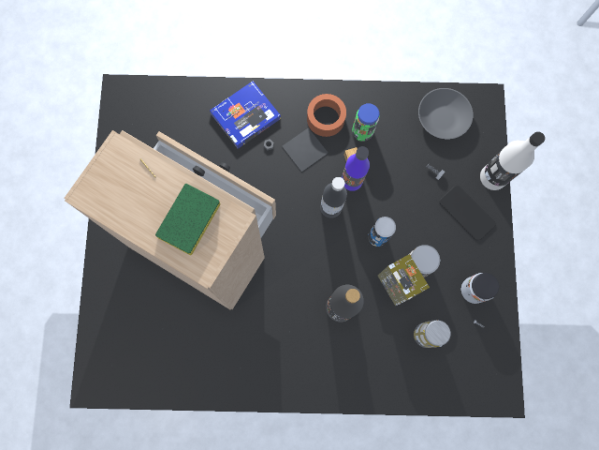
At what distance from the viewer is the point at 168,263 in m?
1.10

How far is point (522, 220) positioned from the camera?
241.0 centimetres

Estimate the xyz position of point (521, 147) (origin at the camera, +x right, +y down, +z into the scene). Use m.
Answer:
(0.534, -0.185, 1.429)

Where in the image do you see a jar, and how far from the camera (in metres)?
[431,334], 1.434 metres

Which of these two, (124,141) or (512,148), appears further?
(512,148)

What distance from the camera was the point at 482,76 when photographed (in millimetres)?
2548

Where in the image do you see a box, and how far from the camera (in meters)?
[245,114], 1.660 meters

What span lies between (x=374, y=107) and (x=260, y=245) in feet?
1.60

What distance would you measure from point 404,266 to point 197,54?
154.5cm

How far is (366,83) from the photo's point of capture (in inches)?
67.67

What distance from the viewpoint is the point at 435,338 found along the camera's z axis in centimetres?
143.1

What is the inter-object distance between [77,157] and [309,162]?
4.004 ft

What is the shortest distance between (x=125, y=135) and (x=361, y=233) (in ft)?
2.34

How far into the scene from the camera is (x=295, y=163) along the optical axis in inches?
65.27

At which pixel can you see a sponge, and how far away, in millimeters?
(188, 218), 1099 millimeters

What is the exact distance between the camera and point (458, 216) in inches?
64.13

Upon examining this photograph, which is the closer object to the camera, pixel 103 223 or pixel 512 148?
pixel 103 223

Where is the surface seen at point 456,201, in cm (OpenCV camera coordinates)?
(43.2, -6.6, 163.8)

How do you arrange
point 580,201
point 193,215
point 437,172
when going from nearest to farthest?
point 193,215
point 437,172
point 580,201

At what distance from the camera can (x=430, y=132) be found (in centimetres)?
166.2
